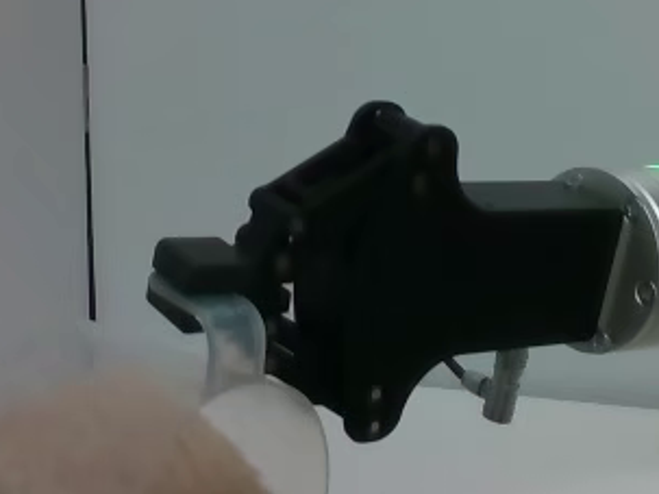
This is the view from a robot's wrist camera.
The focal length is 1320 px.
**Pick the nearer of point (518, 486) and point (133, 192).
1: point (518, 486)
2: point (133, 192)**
1

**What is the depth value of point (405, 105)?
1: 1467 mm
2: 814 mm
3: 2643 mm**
2

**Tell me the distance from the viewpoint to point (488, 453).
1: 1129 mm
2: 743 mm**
2

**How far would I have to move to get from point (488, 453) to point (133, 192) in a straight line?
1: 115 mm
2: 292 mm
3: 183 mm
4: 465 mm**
2

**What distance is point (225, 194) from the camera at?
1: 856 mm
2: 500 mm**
1

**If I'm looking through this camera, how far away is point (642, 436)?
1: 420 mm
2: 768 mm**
2

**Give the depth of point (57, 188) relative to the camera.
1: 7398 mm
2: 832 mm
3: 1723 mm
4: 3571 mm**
2

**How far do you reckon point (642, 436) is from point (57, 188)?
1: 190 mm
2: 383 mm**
2

